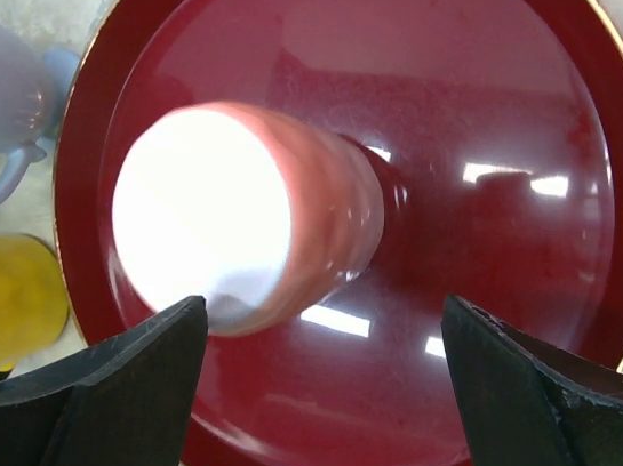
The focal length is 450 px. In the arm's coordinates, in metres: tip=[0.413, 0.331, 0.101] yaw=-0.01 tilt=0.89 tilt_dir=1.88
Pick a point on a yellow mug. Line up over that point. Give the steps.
Yellow mug: pixel (10, 295)
Going straight down, the gripper lands at: (383, 281)
Error right in the picture ≈ -0.213 m
Error up in the picture ≈ -0.012 m
Picture right, in the arm's axes = (cos(yaw), sin(yaw)) = (cos(-0.01), sin(-0.01)) = (1.000, -0.010)
Picture up, in the arm's axes = (-sin(yaw), cos(yaw)) = (0.010, 1.000)
Move = error right · picture right + error up · picture up = -0.213 · (1.000, -0.010) + (-0.012) · (0.010, 1.000) = (-0.213, -0.010) m
Goal = tip + move = (0.413, 0.331) + (-0.213, -0.010) = (0.200, 0.321) m
Length of the move = √((-0.213)² + (-0.010)²) = 0.213 m
Lined up before moving (within 0.02 m)? 0.213 ≥ 0.02, so no
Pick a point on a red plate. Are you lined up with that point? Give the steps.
Red plate: pixel (490, 81)
Going straight down, the gripper lands at: (383, 281)
Error right in the picture ≈ 0.050 m
Error up in the picture ≈ 0.090 m
Picture right, in the arm's axes = (cos(yaw), sin(yaw)) = (cos(-0.01), sin(-0.01)) = (1.000, -0.010)
Picture up, in the arm's axes = (-sin(yaw), cos(yaw)) = (0.010, 1.000)
Move = error right · picture right + error up · picture up = 0.050 · (1.000, -0.010) + 0.090 · (0.010, 1.000) = (0.051, 0.089) m
Goal = tip + move = (0.413, 0.331) + (0.051, 0.089) = (0.464, 0.420) m
Length of the move = √(0.051² + 0.089²) = 0.103 m
Lined up (within 0.02 m)? 0.103 ≥ 0.02, so no
